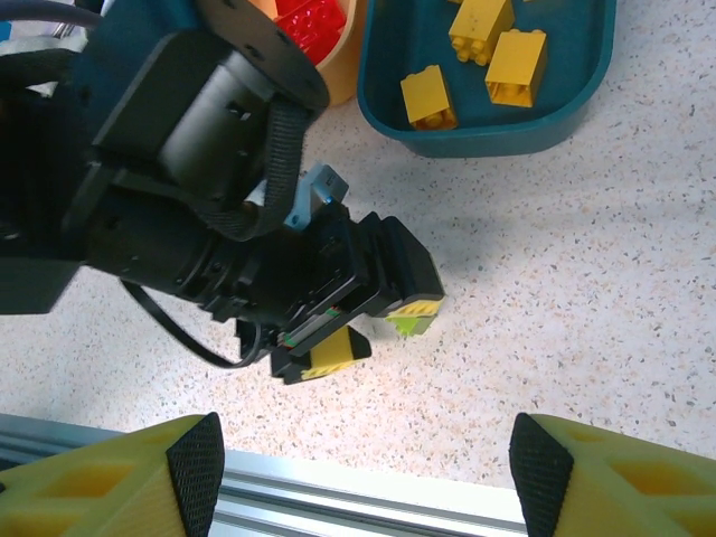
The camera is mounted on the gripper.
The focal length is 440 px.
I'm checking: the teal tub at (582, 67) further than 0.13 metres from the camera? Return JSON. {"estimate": true}
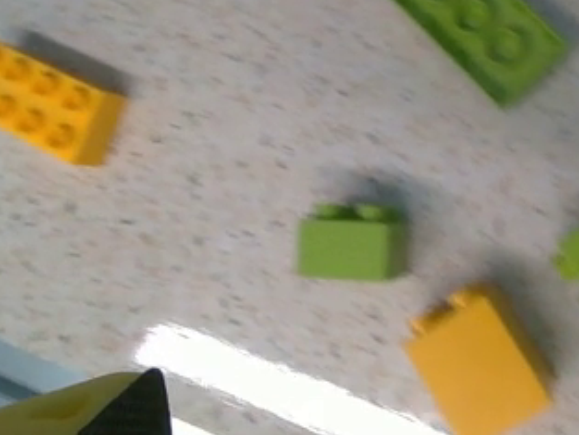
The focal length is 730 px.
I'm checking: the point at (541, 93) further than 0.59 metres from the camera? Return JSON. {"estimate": false}
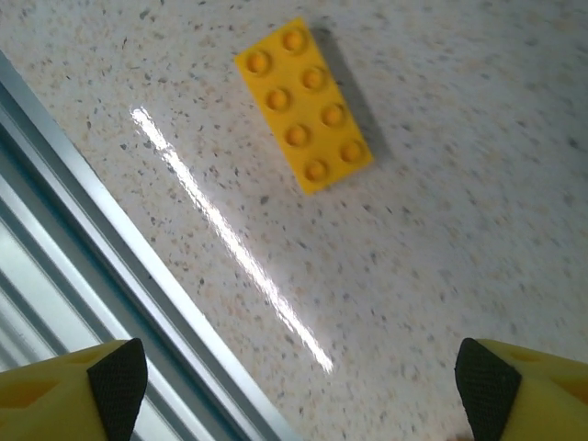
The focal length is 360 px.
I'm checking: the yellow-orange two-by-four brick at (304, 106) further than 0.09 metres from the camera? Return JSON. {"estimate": true}
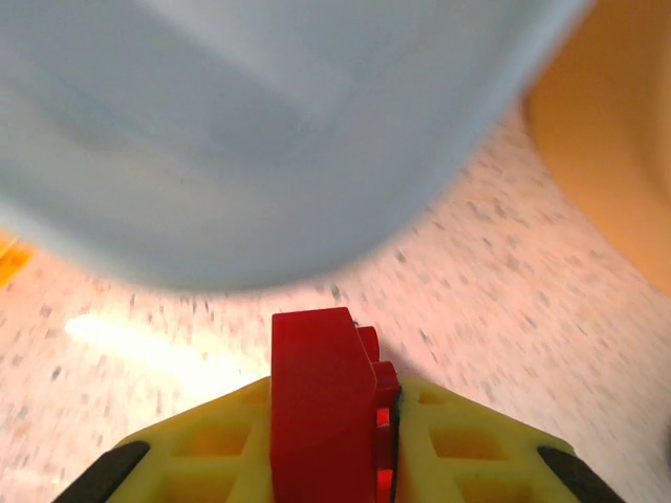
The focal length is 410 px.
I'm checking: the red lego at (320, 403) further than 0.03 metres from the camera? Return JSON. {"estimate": true}
